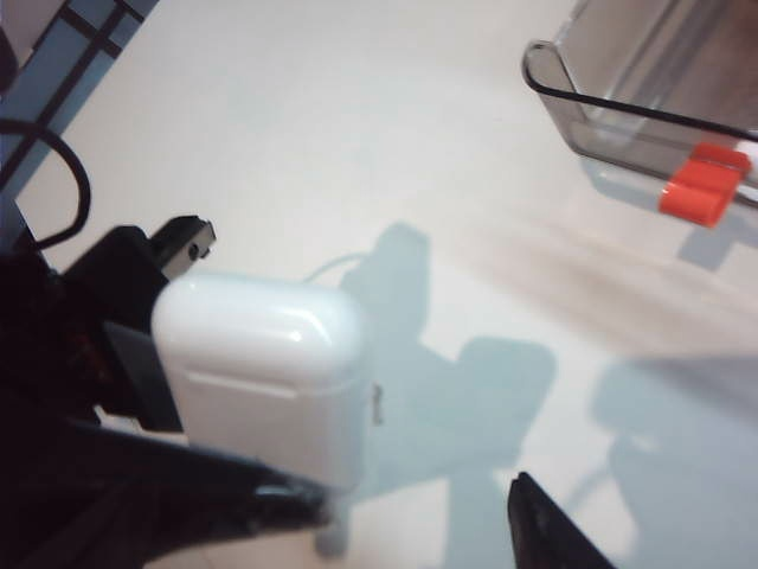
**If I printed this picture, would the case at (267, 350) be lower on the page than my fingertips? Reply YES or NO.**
NO

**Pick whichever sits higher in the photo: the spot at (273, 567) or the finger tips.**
The finger tips

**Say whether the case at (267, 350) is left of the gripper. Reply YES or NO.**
YES

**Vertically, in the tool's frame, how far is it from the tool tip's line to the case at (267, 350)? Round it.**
Up by 2 cm

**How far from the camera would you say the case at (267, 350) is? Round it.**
About 10 cm

